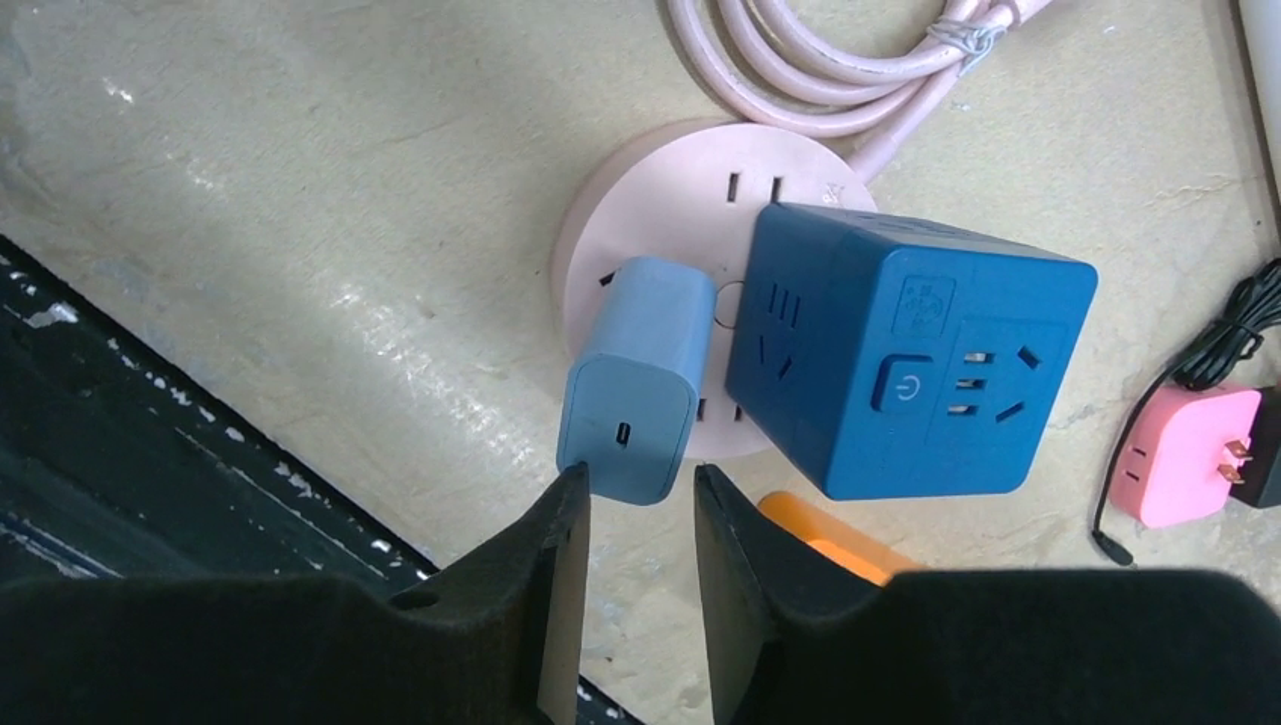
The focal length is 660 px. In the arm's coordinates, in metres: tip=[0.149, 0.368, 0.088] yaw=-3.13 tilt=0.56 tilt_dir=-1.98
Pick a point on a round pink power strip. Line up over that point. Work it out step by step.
Round pink power strip: pixel (669, 203)
Where the gripper would land: (644, 487)
Gap right in the image ≈ 0.019 m
Gap up in the image ≈ 0.060 m
Image right, in the arm's axes = (cos(yaw), sin(yaw)) = (cos(-3.13), sin(-3.13)) = (-1.000, -0.012)
Image up, in the arm's axes = (-sin(yaw), cos(yaw)) = (0.012, -1.000)
Move = gap right × image right + gap up × image up = 0.019 × (-1.000, -0.012) + 0.060 × (0.012, -1.000) = (-0.018, -0.060) m
Target = tip + move = (0.149, 0.368) + (-0.018, -0.060) = (0.131, 0.308) m
Length of the move = √((-0.018)² + (-0.060)²) = 0.063 m
Lined up to begin with (within 0.02 m)? 0.063 ≥ 0.02, so no
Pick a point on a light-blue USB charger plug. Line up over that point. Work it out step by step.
Light-blue USB charger plug: pixel (633, 384)
Where the gripper would land: (644, 487)
Gap right in the image ≈ -0.004 m
Gap up in the image ≈ 0.027 m
Image right, in the arm's axes = (cos(yaw), sin(yaw)) = (cos(-3.13), sin(-3.13)) = (-1.000, -0.012)
Image up, in the arm's axes = (-sin(yaw), cos(yaw)) = (0.012, -1.000)
Move = gap right × image right + gap up × image up = -0.004 × (-1.000, -0.012) + 0.027 × (0.012, -1.000) = (0.004, -0.027) m
Target = tip + move = (0.149, 0.368) + (0.004, -0.027) = (0.153, 0.341) m
Length of the move = √(0.004² + (-0.027)²) = 0.027 m
Lined up to begin with (within 0.02 m)? 0.027 ≥ 0.02, so no
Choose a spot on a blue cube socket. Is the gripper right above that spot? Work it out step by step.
Blue cube socket: pixel (914, 317)
Where the gripper would land: (644, 487)
Gap right in the image ≈ 0.055 m
Gap up in the image ≈ 0.038 m
Image right, in the arm's axes = (cos(yaw), sin(yaw)) = (cos(-3.13), sin(-3.13)) = (-1.000, -0.012)
Image up, in the arm's axes = (-sin(yaw), cos(yaw)) = (0.012, -1.000)
Move = gap right × image right + gap up × image up = 0.055 × (-1.000, -0.012) + 0.038 × (0.012, -1.000) = (-0.055, -0.039) m
Target = tip + move = (0.149, 0.368) + (-0.055, -0.039) = (0.094, 0.329) m
Length of the move = √((-0.055)² + (-0.039)²) = 0.067 m
Lined up (within 0.02 m)? 0.067 ≥ 0.02, so no
